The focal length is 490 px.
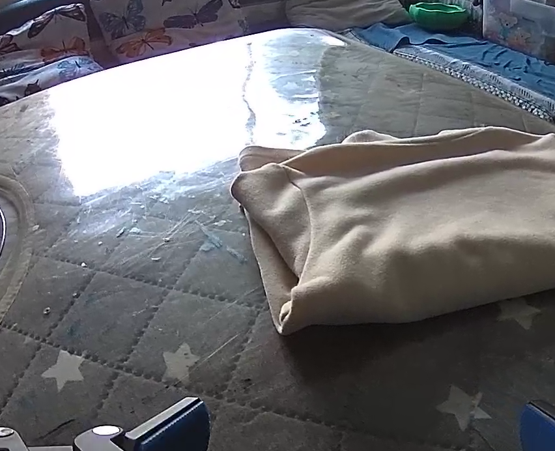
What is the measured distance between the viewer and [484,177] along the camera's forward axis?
0.295 meters

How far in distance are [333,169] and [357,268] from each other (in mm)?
112

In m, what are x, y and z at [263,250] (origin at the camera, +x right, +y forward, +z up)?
(-0.007, 0.257, -0.013)

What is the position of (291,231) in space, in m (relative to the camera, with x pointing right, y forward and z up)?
(0.007, 0.262, -0.003)

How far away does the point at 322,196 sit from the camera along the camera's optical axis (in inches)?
11.08

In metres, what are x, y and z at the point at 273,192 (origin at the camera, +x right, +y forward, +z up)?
(-0.002, 0.293, 0.020)

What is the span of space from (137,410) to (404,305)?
0.128 m

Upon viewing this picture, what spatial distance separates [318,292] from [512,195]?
15.1 cm

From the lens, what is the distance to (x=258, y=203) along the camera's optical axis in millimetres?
287

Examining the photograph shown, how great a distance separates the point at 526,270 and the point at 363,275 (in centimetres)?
8.8

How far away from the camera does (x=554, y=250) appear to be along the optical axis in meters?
0.229

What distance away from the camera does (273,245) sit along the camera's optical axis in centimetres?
26.4

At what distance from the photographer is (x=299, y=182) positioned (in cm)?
29.9

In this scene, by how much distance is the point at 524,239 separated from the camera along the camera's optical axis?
0.761 ft

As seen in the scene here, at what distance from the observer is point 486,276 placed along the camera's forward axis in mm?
223

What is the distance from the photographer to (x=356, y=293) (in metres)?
0.214
